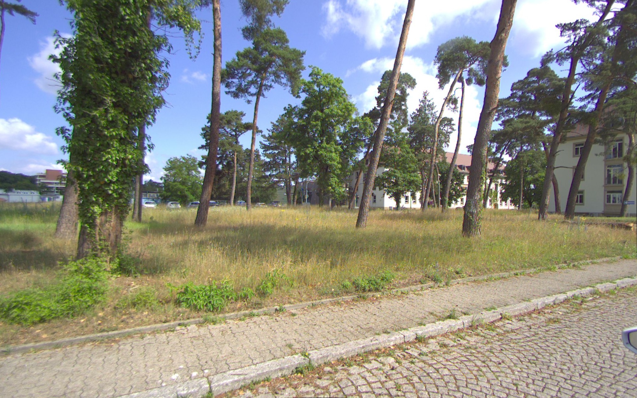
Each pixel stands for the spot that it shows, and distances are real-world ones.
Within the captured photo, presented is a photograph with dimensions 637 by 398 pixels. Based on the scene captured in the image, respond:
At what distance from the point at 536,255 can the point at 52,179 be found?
10.4 meters

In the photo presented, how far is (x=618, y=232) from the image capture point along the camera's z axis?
1277 centimetres

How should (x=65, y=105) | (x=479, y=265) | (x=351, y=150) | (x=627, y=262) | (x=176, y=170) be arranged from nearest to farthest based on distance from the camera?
(x=65, y=105) → (x=479, y=265) → (x=627, y=262) → (x=351, y=150) → (x=176, y=170)

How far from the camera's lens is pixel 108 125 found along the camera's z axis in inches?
187

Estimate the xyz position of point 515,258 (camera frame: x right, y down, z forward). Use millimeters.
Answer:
(4730, 1328, 7962)

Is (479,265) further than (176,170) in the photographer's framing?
No

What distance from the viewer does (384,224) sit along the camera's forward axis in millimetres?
13966

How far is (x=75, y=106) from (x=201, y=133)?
42.3 m

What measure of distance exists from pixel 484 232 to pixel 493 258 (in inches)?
173

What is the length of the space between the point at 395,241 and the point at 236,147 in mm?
34602

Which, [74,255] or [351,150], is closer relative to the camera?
[74,255]

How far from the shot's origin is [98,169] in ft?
15.9

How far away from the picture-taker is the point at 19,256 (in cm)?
618

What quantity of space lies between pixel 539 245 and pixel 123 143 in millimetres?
10118

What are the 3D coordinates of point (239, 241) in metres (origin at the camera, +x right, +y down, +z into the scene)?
(-2.04, 0.97, 8.13)

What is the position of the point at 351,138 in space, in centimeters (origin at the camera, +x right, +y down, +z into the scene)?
(426, -844, 4550)

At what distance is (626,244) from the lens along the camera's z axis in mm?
11102

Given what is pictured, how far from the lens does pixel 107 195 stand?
510 cm

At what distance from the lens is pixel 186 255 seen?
6.68 metres

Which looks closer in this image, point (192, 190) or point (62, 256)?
point (62, 256)

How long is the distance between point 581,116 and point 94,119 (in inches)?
889

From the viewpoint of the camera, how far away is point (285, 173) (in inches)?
2658

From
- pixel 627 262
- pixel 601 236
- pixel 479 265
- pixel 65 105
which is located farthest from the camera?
pixel 601 236
